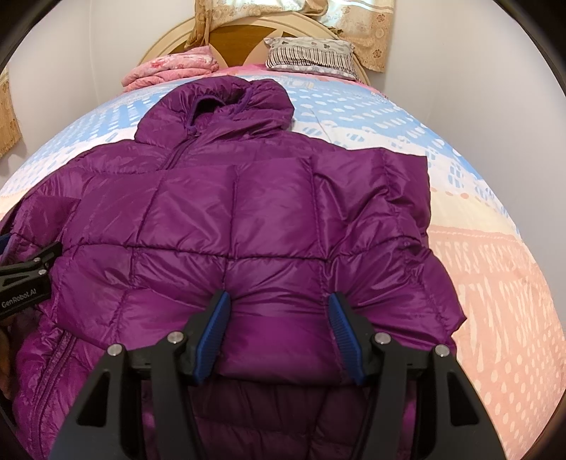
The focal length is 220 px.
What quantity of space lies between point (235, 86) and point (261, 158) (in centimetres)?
22.7

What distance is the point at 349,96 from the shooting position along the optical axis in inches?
19.52

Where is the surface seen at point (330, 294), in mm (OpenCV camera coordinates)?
(25, 25, 96)

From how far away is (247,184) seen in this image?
0.444ft

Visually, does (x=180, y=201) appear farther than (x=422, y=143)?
No

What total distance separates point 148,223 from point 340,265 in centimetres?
11.3

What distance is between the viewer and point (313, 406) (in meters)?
0.071

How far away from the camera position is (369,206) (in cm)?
11.9

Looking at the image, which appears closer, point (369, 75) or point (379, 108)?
point (379, 108)

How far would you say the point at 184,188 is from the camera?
136 millimetres

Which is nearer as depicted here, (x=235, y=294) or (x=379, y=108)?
(x=235, y=294)

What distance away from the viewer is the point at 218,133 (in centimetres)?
19.3

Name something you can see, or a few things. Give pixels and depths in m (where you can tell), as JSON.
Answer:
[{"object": "wooden headboard", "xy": [241, 35]}, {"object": "striped pillow", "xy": [311, 58], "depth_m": 0.855}, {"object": "folded pink blanket", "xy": [170, 65]}]

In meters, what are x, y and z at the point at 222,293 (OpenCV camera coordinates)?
(-0.025, 0.024, 0.096)

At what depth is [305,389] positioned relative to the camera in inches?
2.94

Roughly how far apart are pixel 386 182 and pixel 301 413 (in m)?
0.136

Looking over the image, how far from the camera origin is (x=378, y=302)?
0.307ft

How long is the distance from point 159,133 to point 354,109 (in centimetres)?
39.3
